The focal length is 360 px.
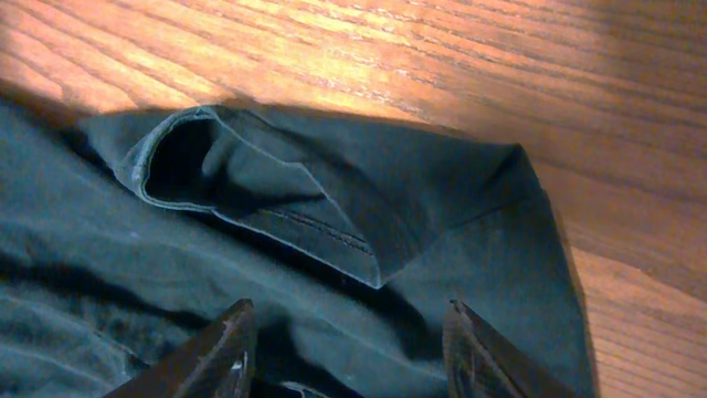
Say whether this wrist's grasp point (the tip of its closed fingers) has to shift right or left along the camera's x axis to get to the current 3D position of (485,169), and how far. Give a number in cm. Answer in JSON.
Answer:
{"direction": "right", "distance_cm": 5.6}

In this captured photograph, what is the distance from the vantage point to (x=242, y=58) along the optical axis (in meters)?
0.176

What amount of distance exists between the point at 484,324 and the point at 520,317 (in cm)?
8.6

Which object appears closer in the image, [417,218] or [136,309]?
[417,218]

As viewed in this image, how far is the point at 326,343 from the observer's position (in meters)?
0.169

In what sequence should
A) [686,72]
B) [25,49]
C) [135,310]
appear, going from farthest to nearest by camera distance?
[25,49]
[135,310]
[686,72]

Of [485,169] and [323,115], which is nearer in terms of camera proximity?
[485,169]

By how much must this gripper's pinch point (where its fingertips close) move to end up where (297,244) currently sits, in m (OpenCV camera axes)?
(-0.022, -0.015, 0.056)

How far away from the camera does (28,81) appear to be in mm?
202

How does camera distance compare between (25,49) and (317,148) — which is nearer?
(317,148)

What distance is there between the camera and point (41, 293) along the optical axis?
0.179m

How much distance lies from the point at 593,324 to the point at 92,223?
23.6 centimetres

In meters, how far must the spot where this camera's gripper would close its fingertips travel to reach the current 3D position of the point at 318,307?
0.062

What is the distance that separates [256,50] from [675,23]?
177 millimetres

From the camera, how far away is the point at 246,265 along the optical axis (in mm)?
156

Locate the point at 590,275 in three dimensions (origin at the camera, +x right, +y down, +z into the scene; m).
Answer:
(0.100, 0.033, 0.148)

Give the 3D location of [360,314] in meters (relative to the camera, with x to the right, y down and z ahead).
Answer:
(0.004, 0.050, 0.151)

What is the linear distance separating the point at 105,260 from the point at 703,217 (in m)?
0.268

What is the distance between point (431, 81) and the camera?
15.8 cm

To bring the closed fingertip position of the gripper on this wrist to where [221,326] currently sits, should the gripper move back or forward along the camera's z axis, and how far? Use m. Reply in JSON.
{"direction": "back", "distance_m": 0.019}

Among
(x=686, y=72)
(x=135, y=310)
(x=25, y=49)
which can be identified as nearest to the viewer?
(x=686, y=72)

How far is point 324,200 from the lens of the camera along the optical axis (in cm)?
16.0

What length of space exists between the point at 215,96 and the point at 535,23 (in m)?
0.150

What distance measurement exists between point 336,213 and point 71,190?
0.439 ft

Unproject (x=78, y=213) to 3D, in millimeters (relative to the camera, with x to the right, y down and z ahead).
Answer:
(-136, 8, 179)

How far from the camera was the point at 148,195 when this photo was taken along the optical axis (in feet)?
0.486

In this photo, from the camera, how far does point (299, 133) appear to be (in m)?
0.163
